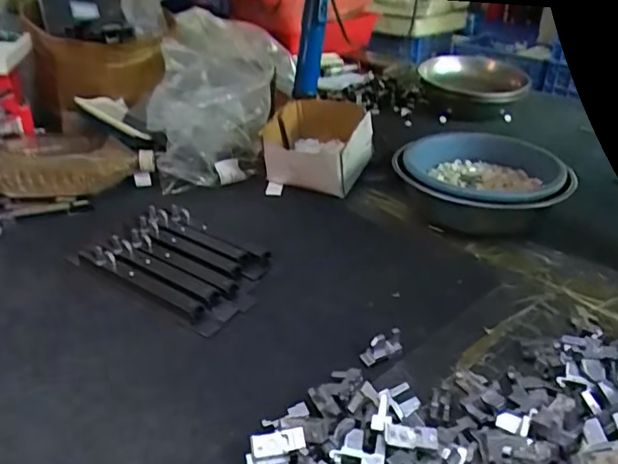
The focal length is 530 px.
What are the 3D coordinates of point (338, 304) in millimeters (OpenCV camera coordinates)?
(30, 74, 541)

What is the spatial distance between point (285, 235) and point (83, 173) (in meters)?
0.285

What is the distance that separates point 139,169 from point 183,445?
0.473 m

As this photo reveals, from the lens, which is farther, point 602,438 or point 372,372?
point 372,372

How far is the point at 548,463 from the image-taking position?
13.48 inches

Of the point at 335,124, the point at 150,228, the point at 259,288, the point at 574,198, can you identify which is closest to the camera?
the point at 259,288

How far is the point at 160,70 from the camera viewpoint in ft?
3.036

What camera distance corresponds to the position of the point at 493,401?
406 mm

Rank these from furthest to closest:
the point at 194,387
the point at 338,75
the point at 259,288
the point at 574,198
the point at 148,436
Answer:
the point at 338,75, the point at 574,198, the point at 259,288, the point at 194,387, the point at 148,436

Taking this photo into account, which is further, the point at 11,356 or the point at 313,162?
the point at 313,162

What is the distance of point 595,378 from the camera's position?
1.302 feet

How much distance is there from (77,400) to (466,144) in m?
0.603

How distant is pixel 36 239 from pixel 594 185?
744 mm

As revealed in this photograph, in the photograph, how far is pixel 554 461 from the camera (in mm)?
343

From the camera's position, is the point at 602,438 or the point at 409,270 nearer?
the point at 602,438

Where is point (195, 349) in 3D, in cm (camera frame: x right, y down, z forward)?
(-10.1, 10.5, 47.6)

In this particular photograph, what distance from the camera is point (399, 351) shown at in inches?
18.62

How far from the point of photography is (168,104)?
0.701 meters

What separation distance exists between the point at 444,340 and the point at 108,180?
0.494 meters

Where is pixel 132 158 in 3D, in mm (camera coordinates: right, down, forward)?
(-247, -103, 742)

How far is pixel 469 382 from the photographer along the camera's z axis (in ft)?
1.473

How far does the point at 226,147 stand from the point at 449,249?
366mm

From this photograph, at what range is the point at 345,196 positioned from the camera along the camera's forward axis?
75.8 cm
